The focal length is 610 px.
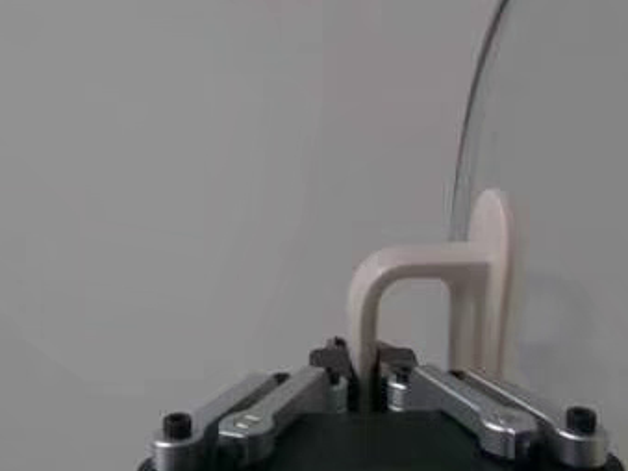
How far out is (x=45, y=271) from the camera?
563 mm

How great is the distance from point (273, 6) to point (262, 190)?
152 mm

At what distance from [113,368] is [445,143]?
0.36 meters

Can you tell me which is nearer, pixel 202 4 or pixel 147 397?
pixel 202 4

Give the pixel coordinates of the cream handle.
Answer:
[486,290]

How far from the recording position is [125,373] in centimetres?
56.2

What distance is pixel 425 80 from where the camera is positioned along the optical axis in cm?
49.0

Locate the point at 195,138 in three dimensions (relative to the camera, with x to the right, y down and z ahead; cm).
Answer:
(-10.3, -8.4, 52.8)

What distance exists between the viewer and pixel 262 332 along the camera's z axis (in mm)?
544

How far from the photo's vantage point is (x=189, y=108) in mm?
525

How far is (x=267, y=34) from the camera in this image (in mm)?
502

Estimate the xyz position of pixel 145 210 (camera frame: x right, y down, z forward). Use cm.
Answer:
(-15.1, -2.3, 54.8)

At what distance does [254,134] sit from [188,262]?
12.9 cm

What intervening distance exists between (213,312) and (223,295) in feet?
0.06

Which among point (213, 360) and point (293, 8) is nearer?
point (293, 8)

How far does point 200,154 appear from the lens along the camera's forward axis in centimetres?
53.0

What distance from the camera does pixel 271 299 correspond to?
0.54 meters

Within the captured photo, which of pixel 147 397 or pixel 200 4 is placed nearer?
pixel 200 4
